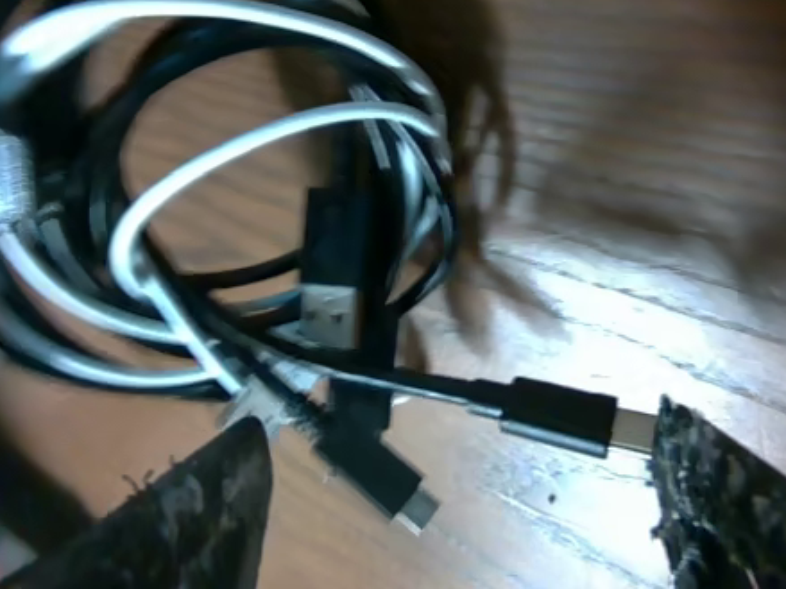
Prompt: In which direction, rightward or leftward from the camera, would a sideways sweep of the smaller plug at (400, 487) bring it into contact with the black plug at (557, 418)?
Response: Rightward.

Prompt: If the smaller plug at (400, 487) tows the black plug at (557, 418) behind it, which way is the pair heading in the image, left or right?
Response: Left.

